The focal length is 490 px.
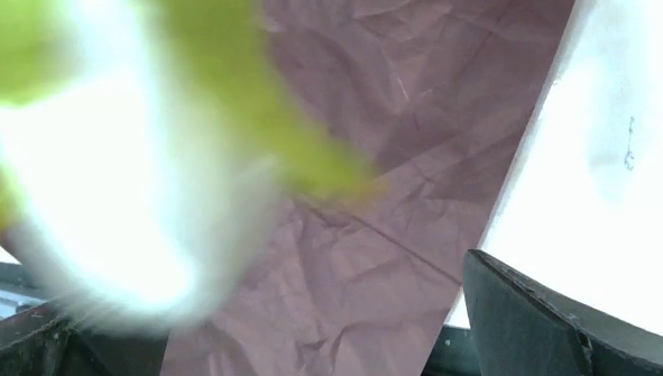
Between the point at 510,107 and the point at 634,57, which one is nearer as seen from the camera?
the point at 634,57

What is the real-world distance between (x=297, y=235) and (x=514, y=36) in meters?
0.173

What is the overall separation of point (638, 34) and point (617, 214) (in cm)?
7.4

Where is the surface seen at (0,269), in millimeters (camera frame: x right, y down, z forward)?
(-456, 113, 659)

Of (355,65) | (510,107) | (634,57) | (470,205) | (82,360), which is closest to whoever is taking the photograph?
(82,360)

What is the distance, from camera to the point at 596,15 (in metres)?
0.197

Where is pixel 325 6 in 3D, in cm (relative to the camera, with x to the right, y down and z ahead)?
(-0.3, -10.0, 26.8)

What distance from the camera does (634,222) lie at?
0.203 metres

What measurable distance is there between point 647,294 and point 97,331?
0.214 meters

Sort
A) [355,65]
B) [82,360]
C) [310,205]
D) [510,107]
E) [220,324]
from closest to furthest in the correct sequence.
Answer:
1. [82,360]
2. [510,107]
3. [355,65]
4. [310,205]
5. [220,324]

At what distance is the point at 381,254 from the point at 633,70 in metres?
0.152

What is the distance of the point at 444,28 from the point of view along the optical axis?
9.17 inches

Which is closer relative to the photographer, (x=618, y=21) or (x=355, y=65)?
(x=618, y=21)

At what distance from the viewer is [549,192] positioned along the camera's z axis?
0.221 m

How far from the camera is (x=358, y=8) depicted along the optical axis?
257 mm

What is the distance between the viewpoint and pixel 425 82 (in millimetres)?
243

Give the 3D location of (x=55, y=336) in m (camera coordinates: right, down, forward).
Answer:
(-0.046, 0.025, 0.080)

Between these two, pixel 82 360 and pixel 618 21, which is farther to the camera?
pixel 618 21

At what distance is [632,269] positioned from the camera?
0.684 feet

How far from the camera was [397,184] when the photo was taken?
26.5cm

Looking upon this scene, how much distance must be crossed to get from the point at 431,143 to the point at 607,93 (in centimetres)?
8.1

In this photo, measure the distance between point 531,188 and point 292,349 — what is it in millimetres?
198

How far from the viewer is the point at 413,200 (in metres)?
0.262
